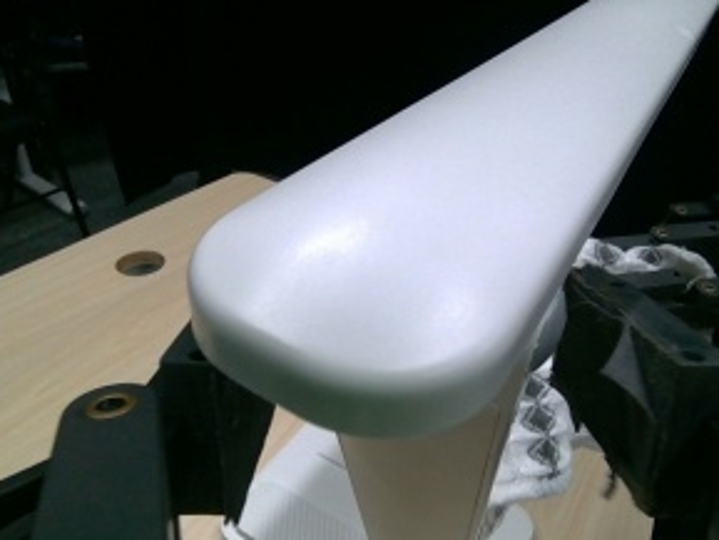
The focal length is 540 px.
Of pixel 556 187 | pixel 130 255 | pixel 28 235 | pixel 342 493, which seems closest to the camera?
pixel 556 187

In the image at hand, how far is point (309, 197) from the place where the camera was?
81mm

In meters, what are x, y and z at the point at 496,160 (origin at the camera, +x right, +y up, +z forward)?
(0.023, 0.018, 0.089)

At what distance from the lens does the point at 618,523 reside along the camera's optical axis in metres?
0.358

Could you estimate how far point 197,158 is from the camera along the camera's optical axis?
1589mm

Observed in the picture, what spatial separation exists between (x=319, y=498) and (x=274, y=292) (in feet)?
1.007

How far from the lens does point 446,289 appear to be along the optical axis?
2.63 inches

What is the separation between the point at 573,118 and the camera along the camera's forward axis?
0.340 ft

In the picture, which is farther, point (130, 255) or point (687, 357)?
point (130, 255)

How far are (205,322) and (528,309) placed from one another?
4.0 centimetres

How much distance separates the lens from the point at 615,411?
0.273 feet

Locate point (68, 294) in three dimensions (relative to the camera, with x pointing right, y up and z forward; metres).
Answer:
(-0.277, -0.024, 0.521)

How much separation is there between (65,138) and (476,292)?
8.489 feet

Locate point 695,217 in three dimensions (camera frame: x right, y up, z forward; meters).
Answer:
(0.148, 0.023, 0.232)

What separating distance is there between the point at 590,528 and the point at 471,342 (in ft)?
1.200

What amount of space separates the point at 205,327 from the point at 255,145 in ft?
4.448

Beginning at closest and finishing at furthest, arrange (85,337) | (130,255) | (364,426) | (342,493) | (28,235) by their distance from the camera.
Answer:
(364,426) < (342,493) < (85,337) < (130,255) < (28,235)

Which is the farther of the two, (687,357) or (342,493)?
(342,493)

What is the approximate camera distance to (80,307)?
508 millimetres

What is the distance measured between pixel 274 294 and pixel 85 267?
0.565 m

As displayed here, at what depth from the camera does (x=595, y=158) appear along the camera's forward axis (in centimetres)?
9.1

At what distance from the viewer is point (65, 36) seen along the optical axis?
190.1 cm

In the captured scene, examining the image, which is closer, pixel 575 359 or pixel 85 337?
pixel 575 359
